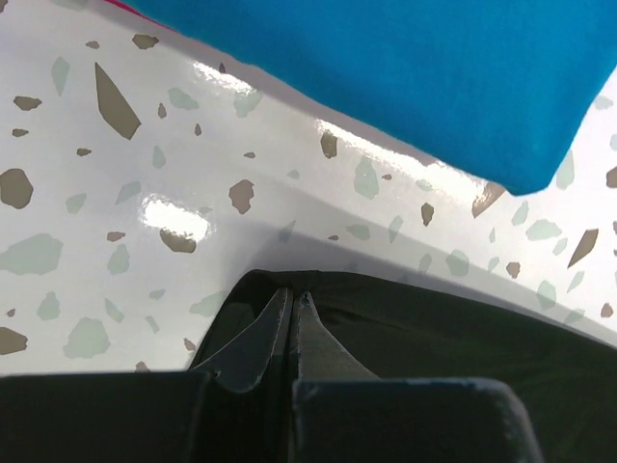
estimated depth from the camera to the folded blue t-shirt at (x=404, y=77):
4.5 in
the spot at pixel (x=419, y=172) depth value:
7.7 in
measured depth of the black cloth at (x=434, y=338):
8.5 in
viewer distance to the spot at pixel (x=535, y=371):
9.2 in
